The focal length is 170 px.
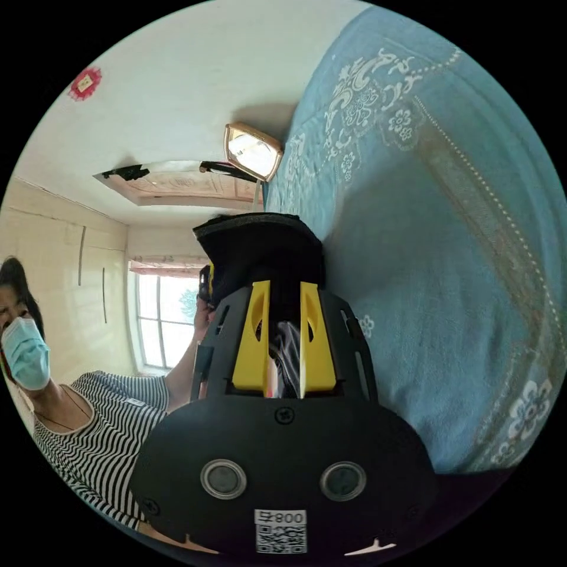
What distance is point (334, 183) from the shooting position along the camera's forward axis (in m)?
0.258

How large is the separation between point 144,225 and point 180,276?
4.295ft

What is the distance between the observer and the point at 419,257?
0.366 feet

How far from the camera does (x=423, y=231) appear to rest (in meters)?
0.105

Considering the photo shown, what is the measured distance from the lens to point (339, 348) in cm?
7.2

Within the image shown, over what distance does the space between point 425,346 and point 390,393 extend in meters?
0.059

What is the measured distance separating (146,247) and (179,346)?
93.09 inches

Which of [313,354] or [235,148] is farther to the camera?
[235,148]

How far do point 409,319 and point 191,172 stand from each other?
74.12 inches

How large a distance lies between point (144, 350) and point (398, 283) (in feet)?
16.465

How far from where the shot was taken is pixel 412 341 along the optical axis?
0.109 metres

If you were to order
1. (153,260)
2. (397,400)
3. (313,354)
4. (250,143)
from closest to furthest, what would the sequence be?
(313,354) < (397,400) < (250,143) < (153,260)

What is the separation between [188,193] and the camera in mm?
1708

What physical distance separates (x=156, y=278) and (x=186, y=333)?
1430mm

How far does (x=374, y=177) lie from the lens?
152mm

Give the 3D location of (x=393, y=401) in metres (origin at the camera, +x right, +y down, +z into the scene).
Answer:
(0.100, 0.105, 0.113)

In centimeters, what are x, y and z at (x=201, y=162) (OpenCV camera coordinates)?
(-70.6, -105.3, 105.1)

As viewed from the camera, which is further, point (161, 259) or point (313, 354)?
point (161, 259)

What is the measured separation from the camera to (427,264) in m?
0.104

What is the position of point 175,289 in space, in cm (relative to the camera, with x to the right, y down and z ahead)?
(-238.1, 3.1, 313.5)

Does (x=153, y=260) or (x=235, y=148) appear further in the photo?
(x=153, y=260)

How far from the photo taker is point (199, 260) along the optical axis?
2832 mm

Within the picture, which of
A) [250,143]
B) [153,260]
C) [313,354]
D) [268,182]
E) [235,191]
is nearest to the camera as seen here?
[313,354]
